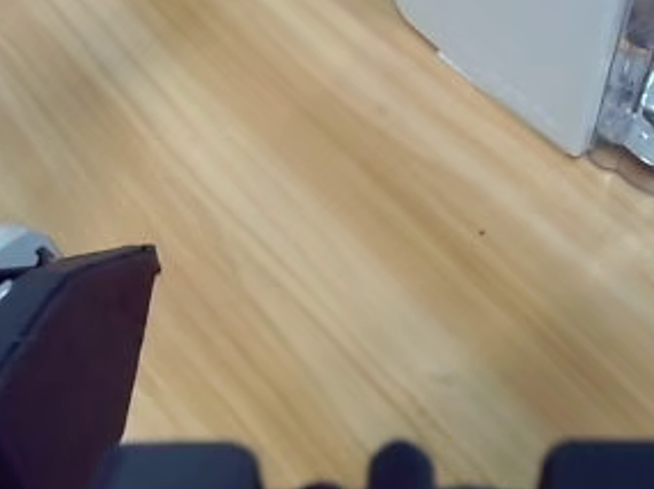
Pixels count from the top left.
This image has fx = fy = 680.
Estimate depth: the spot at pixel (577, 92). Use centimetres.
Close to 35.8 centimetres.
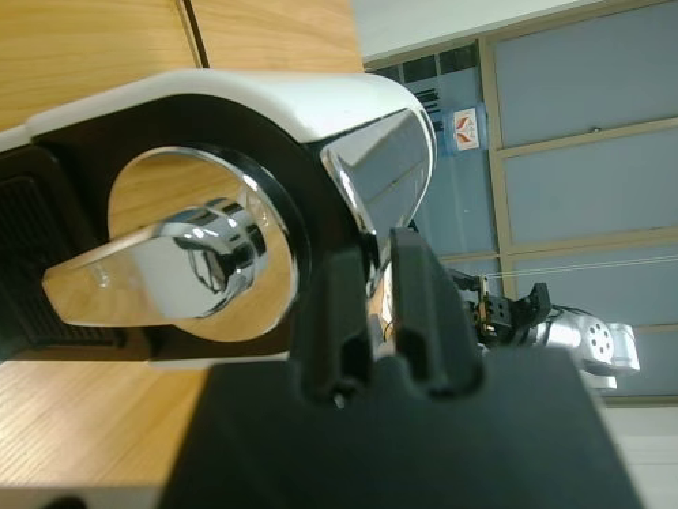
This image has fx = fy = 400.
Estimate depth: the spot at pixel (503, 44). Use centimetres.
Close to 206.8 centimetres.
